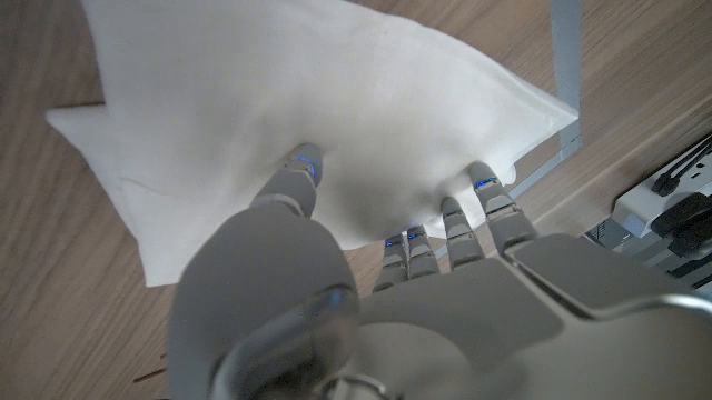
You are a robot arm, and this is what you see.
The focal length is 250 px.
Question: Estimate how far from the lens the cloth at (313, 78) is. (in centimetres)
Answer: 11.5cm

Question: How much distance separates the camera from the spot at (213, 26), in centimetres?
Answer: 9.7cm

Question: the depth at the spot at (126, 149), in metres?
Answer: 0.109m

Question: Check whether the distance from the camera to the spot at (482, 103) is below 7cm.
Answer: nope

